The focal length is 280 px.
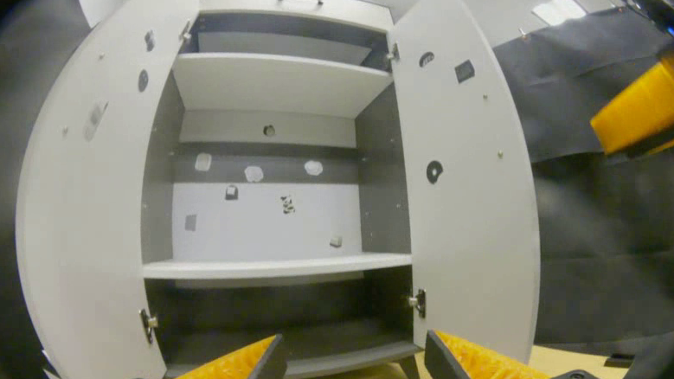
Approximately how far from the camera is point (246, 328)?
535mm

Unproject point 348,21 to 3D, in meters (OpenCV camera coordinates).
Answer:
(0.017, -0.449, 0.536)

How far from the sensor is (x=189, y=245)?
570mm

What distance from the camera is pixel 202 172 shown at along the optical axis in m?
0.616

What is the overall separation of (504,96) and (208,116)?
26.06 inches

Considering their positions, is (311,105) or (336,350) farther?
(311,105)

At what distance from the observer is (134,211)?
0.307 metres

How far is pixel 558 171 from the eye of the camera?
30.90 inches

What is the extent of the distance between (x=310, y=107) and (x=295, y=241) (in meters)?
0.398

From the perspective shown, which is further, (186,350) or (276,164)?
(276,164)

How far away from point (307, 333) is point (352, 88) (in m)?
0.636

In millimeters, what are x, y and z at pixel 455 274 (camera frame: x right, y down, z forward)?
(169, 136, 351)

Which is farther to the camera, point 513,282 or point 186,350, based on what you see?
point 186,350

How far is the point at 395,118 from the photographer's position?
555 mm

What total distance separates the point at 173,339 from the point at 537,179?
1257 mm

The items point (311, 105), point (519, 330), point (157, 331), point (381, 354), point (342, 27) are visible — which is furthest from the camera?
point (311, 105)

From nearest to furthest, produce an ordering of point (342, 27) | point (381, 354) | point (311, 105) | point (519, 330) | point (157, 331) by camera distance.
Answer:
point (519, 330) < point (157, 331) < point (381, 354) < point (342, 27) < point (311, 105)

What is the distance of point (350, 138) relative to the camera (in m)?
0.778

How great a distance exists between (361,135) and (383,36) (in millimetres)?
311

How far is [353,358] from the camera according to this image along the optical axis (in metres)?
0.378

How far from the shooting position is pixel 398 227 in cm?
52.8

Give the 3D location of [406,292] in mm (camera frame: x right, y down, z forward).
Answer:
(127, 215, 469)

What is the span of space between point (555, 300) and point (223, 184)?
1.192 m
